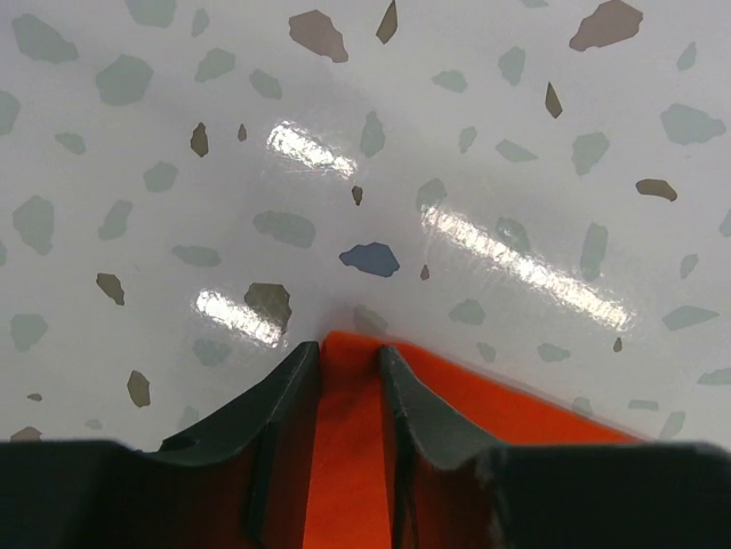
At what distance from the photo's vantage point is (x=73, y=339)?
158mm

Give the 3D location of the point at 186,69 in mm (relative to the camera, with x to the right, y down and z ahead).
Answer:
(-60, -67, 141)

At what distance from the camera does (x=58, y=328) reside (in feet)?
0.52

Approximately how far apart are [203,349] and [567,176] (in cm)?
13.7

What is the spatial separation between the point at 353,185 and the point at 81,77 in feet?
0.31

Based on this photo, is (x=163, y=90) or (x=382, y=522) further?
(x=382, y=522)

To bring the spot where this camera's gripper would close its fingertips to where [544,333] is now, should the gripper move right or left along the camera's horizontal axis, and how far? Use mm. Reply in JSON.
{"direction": "right", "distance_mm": 68}

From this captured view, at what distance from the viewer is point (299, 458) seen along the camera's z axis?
10.7 centimetres

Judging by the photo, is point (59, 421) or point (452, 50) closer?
point (452, 50)

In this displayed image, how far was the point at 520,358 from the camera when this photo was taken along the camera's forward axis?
15.5cm

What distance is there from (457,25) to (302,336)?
113 millimetres

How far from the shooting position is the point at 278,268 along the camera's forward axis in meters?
0.15

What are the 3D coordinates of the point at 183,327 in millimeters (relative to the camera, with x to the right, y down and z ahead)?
(-67, 17, 156)

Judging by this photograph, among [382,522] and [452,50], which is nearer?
[452,50]

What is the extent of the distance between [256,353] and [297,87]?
91 millimetres

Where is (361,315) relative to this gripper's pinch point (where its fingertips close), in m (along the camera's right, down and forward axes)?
(0.004, -0.012, 0.006)

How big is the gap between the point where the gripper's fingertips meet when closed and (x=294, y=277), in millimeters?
31

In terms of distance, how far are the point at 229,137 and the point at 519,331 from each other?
4.61 inches

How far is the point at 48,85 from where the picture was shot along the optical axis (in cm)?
14.3

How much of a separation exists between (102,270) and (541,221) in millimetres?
151

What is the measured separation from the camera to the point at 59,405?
162mm

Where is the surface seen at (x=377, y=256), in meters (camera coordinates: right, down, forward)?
(0.002, -0.007, 0.150)

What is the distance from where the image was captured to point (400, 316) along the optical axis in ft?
0.51

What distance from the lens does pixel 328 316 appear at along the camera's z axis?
15.4cm

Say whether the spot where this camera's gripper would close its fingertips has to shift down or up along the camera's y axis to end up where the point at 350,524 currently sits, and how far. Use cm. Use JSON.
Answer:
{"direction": "down", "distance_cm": 6.8}
